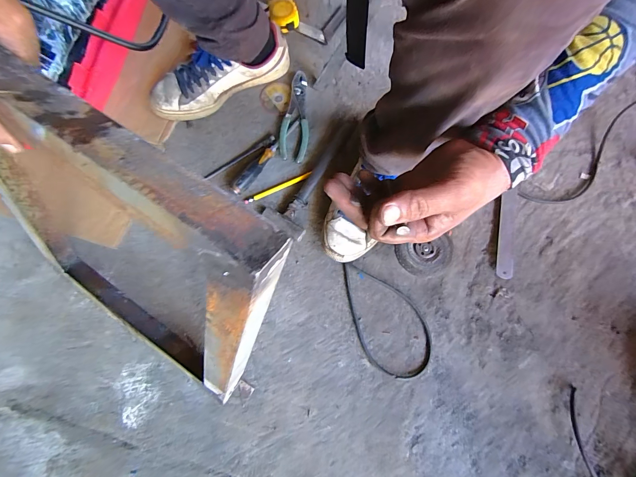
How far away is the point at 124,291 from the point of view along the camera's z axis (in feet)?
1.760

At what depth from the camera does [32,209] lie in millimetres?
423

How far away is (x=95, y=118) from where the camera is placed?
0.701 ft

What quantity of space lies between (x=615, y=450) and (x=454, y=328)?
0.957 feet

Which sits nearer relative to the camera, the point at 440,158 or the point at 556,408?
the point at 440,158

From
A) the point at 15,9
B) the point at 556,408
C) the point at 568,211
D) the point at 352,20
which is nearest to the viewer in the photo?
the point at 15,9

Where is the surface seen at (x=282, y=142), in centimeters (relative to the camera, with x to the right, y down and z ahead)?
(-6.8, -18.3, 58.4)

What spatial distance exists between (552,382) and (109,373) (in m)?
0.726

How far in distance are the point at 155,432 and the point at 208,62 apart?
62.8 centimetres

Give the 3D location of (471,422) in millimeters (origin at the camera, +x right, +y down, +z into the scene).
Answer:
(243, 291, 484)

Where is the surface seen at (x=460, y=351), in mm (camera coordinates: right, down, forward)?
(239, 189, 511)

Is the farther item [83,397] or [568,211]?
[568,211]

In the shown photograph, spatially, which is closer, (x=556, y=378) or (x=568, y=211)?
(x=556, y=378)

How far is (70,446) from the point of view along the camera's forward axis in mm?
493

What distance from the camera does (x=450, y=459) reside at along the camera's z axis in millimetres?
473

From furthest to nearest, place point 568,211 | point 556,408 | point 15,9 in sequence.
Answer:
1. point 568,211
2. point 556,408
3. point 15,9

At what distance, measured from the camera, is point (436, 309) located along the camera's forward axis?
0.526 meters

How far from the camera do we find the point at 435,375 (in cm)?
50.0

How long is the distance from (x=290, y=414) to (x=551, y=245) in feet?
1.772

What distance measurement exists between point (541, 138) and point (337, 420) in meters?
0.467

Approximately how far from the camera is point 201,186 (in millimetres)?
203

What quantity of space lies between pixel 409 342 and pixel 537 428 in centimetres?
23.1

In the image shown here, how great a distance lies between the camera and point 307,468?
47.3 centimetres
